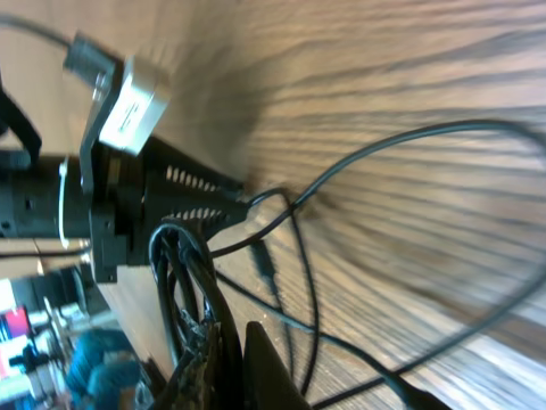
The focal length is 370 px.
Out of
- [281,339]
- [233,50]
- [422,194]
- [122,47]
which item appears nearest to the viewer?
[422,194]

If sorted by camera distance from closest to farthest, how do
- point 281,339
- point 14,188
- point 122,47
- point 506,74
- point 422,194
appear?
1. point 506,74
2. point 422,194
3. point 14,188
4. point 281,339
5. point 122,47

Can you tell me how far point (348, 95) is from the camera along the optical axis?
19.1 centimetres

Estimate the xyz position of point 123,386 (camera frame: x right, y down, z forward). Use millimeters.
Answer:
(-644, 782, 1535)

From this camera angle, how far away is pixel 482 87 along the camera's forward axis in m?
0.144

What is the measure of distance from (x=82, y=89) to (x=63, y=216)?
1.729 feet

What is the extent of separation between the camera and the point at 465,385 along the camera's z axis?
0.174 meters

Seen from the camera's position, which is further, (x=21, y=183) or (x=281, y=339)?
(x=281, y=339)

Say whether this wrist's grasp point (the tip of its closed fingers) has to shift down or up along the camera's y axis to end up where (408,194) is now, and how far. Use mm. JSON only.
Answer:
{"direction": "up", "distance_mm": 39}

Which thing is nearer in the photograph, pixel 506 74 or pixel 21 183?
pixel 506 74

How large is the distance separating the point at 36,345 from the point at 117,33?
221.4cm

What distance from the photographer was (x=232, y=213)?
256 millimetres

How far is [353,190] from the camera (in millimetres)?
201

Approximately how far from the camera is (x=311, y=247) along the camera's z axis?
0.237 meters

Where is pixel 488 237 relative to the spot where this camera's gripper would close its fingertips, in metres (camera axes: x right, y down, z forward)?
(0.094, -0.021, 0.059)

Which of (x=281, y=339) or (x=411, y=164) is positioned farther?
(x=281, y=339)

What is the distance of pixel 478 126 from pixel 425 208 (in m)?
0.041

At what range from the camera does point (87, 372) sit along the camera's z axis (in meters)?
1.693

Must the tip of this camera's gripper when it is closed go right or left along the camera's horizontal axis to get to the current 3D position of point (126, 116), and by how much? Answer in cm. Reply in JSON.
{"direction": "left", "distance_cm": 6.8}

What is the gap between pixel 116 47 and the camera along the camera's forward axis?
0.446 m

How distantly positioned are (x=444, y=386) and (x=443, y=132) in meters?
0.120

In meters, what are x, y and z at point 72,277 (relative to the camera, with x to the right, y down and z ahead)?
(-1.485, 0.535, 2.606)

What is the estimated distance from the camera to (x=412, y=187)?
17.5cm

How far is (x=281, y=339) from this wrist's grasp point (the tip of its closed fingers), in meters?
0.202

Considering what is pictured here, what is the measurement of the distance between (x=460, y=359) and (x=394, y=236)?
0.201 feet

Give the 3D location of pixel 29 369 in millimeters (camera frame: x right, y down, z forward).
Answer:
(-1345, 908, 1915)

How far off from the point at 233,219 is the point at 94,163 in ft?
0.327
